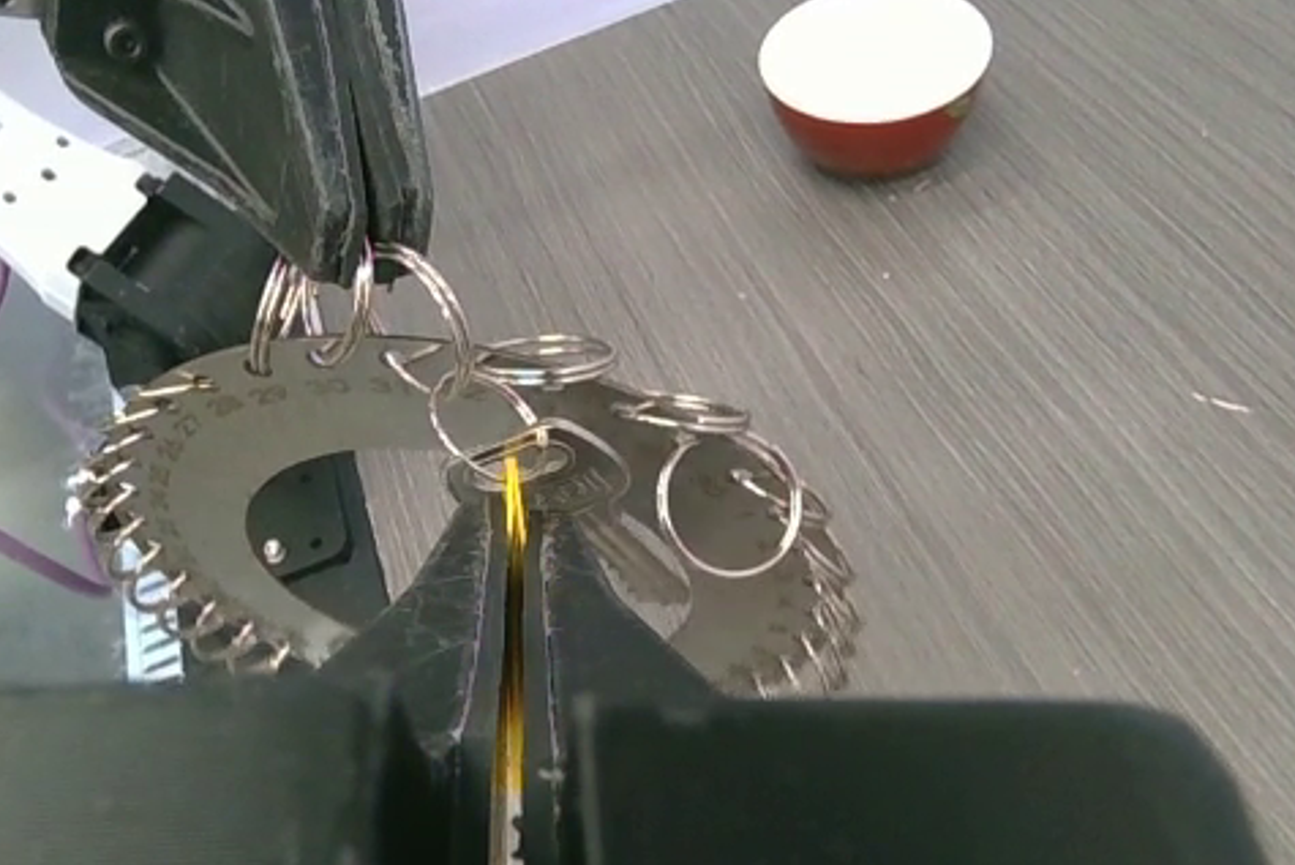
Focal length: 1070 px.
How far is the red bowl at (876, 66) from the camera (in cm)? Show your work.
Physical size ≈ 10.6 cm
Edges: (764, 81), (980, 81)
Size in pixels = 980 - 764 = 216 px
Distance = focal length * physical size / size in pixels = 1070 * 10.6 / 216 = 52.5 cm
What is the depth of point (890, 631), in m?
0.428
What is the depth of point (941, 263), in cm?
53.4
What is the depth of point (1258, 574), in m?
0.409
